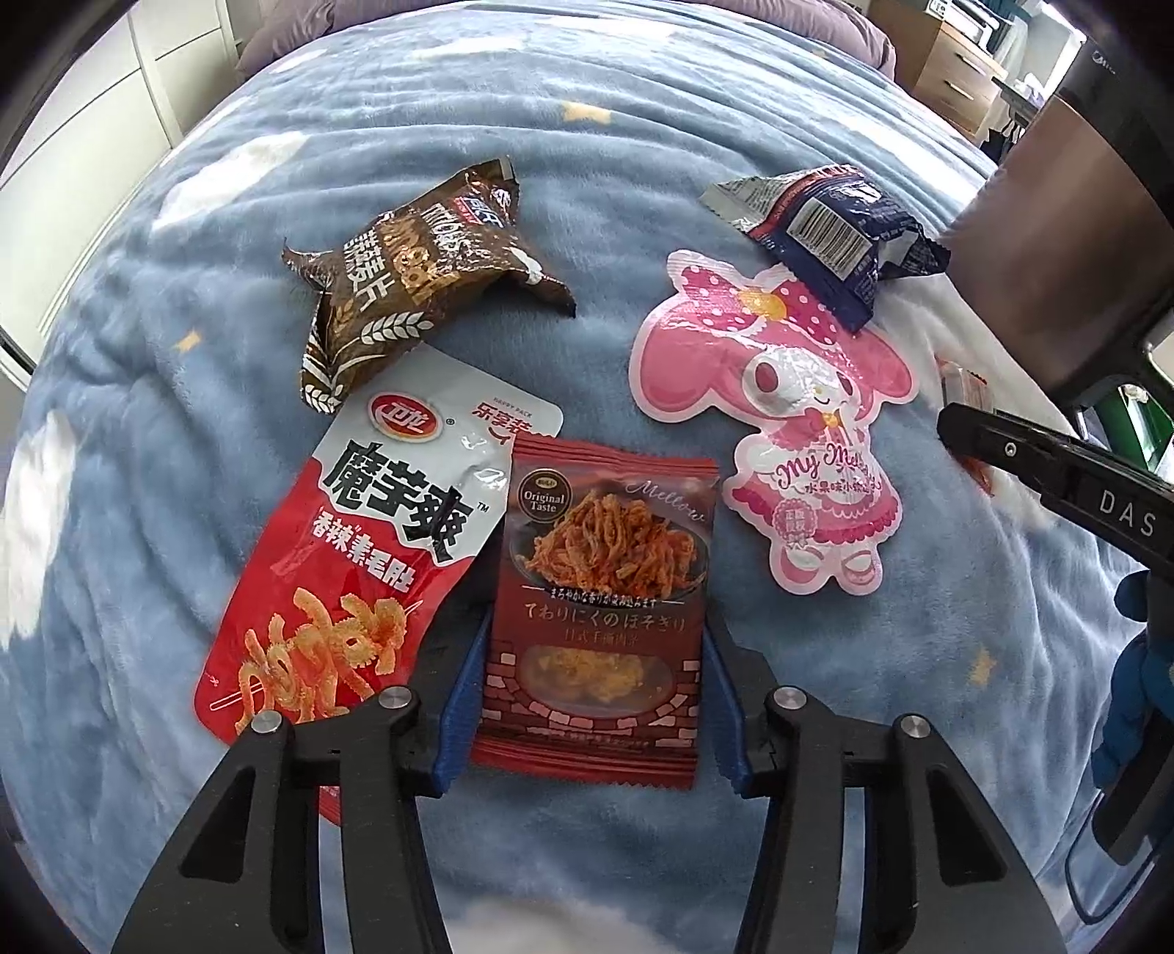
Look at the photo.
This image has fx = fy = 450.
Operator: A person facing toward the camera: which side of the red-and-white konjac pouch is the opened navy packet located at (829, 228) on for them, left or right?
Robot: left
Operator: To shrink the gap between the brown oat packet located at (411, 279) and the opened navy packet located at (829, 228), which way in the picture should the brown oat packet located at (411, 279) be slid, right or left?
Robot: right
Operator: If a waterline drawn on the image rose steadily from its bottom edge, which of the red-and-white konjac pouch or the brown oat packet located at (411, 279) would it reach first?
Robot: the red-and-white konjac pouch
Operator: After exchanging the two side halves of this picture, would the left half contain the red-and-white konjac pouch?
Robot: no
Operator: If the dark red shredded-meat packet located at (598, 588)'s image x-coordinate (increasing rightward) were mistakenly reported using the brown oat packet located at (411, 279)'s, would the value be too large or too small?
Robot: too small
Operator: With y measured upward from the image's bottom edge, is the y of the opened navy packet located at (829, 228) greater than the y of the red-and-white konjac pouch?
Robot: yes
